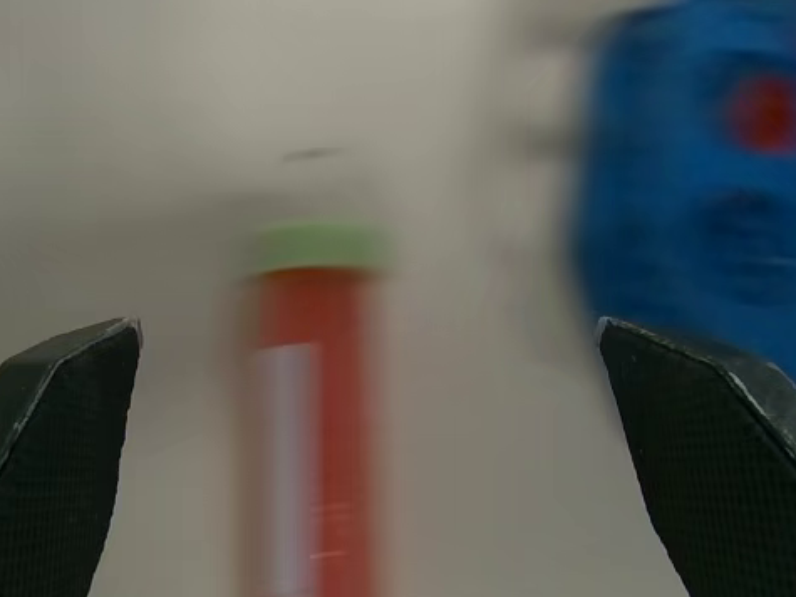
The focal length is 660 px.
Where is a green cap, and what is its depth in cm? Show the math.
Position in the image: (289, 247)
Edge pixels: (319, 221), (320, 267)
Size in the image = √((320 − 319)² + (267 − 221)²) = 46 px
Physical size ≈ 1.1 cm
Distance from the camera = focal length × physical size / size in the image = 660 × 1.1 / 46 = 15.8 cm
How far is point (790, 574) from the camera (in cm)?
6.1
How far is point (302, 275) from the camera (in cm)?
15.9
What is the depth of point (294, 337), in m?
0.16
